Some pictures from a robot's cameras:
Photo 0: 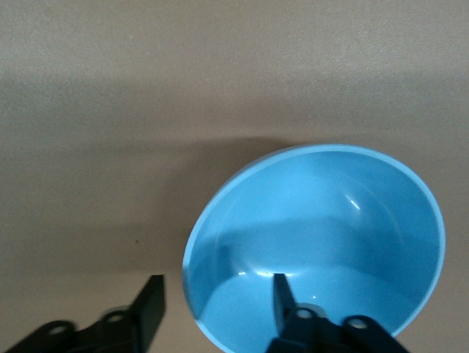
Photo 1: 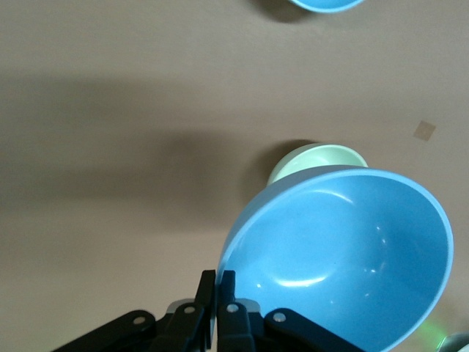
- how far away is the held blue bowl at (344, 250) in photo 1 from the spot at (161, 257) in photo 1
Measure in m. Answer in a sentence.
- From the spot at (161, 257) in photo 1 to the held blue bowl at (344, 250) in photo 1 it is 0.287 m.
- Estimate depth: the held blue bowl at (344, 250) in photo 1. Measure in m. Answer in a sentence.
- The distance between the lens and the held blue bowl at (344, 250) in photo 1 is 0.197 m.
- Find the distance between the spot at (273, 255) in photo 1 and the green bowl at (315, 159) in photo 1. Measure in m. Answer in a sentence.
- The distance from the spot at (273, 255) in photo 1 to the green bowl at (315, 159) in photo 1 is 0.191 m.
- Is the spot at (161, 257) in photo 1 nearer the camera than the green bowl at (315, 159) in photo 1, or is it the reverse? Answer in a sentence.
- Between the spot at (161, 257) in photo 1 and the green bowl at (315, 159) in photo 1, the one that comes first in depth is the green bowl at (315, 159) in photo 1.
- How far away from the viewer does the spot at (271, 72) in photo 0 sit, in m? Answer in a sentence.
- The z-distance from the camera to the spot at (271, 72) in photo 0 is 0.163 m.
